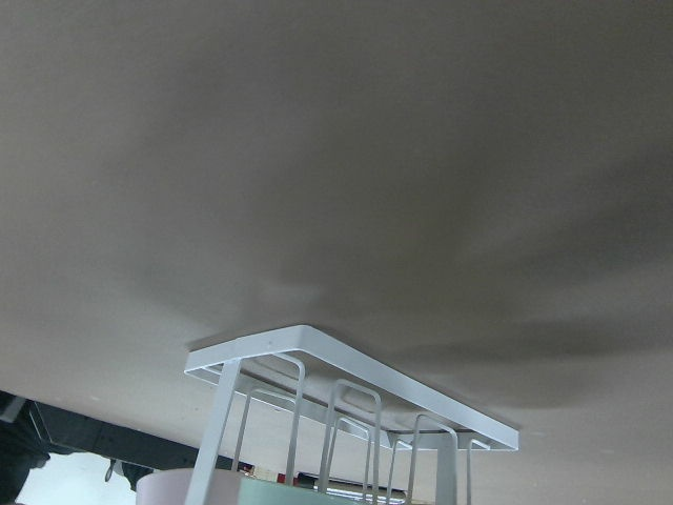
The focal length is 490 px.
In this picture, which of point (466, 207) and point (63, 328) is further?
point (63, 328)

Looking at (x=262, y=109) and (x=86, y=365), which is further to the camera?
(x=86, y=365)

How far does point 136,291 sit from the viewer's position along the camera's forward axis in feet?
0.873

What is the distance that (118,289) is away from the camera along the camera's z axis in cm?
26.8

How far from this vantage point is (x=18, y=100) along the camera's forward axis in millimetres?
147

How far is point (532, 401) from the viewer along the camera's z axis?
0.310 metres

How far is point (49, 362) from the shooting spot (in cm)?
45.7

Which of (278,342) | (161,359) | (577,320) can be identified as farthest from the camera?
(161,359)

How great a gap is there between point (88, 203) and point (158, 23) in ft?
0.332

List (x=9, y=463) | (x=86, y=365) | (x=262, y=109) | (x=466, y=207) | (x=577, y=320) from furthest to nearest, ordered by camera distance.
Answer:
(x=9, y=463) > (x=86, y=365) > (x=577, y=320) > (x=466, y=207) > (x=262, y=109)

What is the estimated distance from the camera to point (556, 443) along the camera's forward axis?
39.2 centimetres

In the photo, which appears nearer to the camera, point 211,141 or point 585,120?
point 585,120

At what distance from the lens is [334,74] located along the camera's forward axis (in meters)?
0.119

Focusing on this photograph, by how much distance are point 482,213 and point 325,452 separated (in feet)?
0.631

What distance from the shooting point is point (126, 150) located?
0.160 metres

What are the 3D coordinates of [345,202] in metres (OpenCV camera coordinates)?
(0.003, -0.018, 0.163)

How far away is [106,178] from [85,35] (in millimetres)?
63

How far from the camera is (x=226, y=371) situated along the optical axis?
0.296 metres

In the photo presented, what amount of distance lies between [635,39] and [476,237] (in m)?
0.079

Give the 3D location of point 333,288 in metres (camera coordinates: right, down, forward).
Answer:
(-0.001, 0.015, 0.220)

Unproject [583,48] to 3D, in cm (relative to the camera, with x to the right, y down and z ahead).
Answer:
(5.1, -4.3, 10.2)

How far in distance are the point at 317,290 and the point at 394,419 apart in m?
0.230
